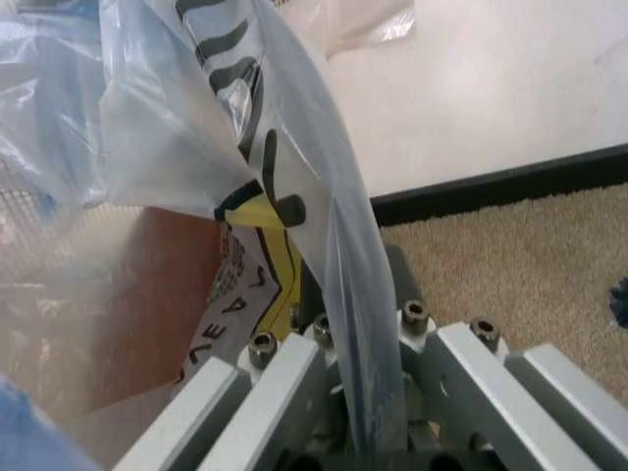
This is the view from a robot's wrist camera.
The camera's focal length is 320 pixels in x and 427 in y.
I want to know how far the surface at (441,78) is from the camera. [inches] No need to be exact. 15
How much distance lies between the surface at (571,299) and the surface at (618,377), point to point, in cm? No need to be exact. 7
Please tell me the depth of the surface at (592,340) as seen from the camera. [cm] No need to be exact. 36
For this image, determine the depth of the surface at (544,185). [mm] 444
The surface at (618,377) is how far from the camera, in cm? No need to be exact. 33
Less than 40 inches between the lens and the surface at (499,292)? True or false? True.
